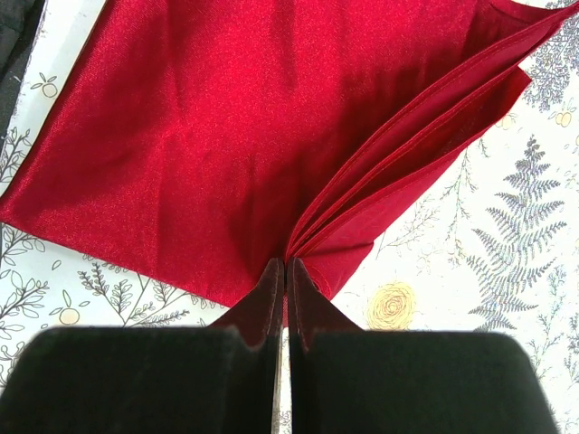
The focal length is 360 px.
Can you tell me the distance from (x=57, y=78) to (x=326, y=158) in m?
0.134

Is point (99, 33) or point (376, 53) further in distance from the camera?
point (376, 53)

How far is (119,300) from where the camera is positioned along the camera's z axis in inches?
7.24

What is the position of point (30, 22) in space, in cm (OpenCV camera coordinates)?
(-11.1, -8.5, 15.0)

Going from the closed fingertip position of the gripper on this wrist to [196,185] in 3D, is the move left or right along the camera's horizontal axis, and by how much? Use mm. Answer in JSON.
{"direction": "left", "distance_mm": 46}

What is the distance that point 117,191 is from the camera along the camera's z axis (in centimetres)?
17.0

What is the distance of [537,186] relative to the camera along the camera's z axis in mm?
270

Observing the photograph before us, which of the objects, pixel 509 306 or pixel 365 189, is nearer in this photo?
pixel 365 189

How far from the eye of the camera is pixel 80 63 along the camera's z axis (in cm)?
15.5

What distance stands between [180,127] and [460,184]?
0.186m

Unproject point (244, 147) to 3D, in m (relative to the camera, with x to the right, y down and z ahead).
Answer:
(-0.024, -0.038, 0.186)

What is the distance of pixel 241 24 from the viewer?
0.173m

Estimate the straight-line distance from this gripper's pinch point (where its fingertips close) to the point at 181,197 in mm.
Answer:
70

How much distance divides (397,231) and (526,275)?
0.453 feet

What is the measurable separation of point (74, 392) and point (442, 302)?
0.883 ft

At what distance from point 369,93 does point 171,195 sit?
12.4cm

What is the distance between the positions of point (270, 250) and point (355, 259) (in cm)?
5.5

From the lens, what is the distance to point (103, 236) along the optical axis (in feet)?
0.563

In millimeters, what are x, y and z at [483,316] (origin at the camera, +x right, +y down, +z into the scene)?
(153, 75, 278)

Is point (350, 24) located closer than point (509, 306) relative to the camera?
Yes

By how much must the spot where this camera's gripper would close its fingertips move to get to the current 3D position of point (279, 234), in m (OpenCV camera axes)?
(-0.005, -0.011, 0.052)

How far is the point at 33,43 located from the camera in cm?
15.1

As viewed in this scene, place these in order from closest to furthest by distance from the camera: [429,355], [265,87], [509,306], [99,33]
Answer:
[429,355] < [99,33] < [265,87] < [509,306]

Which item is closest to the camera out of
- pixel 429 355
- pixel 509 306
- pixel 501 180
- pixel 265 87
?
pixel 429 355

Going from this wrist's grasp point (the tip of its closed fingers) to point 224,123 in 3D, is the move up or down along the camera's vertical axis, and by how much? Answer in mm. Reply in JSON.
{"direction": "up", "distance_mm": 69}

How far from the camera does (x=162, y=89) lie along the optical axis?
0.167 m

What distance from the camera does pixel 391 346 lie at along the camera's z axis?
33 mm
